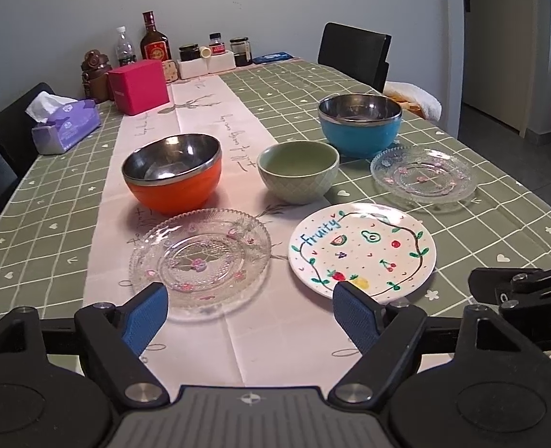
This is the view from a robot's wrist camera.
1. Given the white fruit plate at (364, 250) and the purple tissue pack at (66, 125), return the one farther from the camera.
The purple tissue pack, by depth.
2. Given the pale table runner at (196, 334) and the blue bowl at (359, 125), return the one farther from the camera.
The blue bowl, by depth.
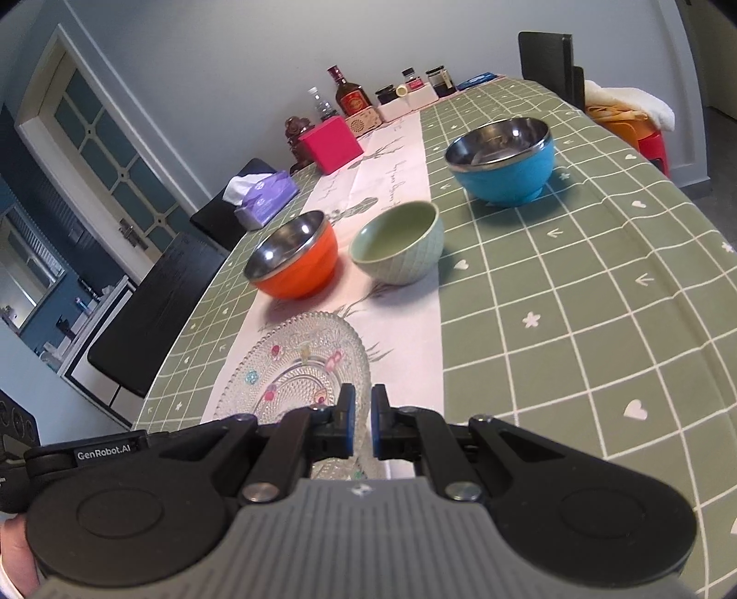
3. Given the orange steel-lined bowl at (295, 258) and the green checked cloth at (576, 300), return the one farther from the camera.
The orange steel-lined bowl, by depth.
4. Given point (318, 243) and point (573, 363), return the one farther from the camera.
Point (318, 243), by depth.
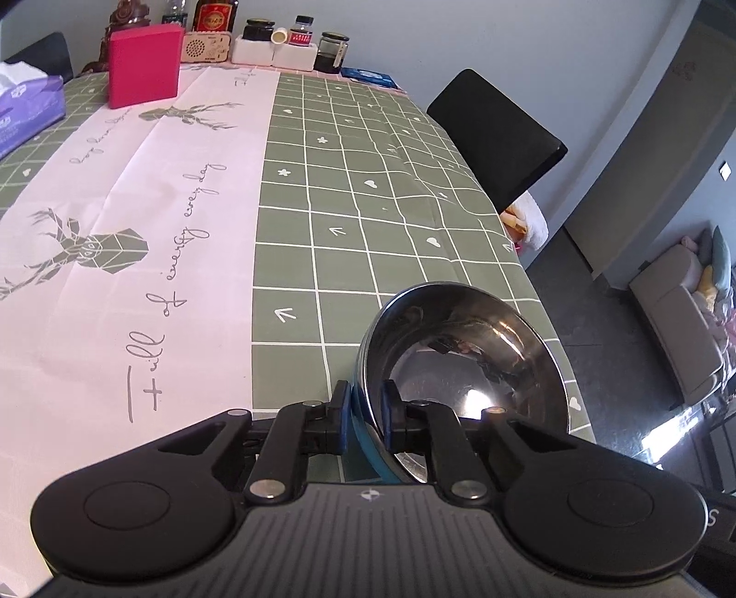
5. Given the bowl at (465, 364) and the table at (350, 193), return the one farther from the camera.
The table, by depth.
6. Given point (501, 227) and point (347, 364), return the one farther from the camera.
Point (501, 227), by depth.
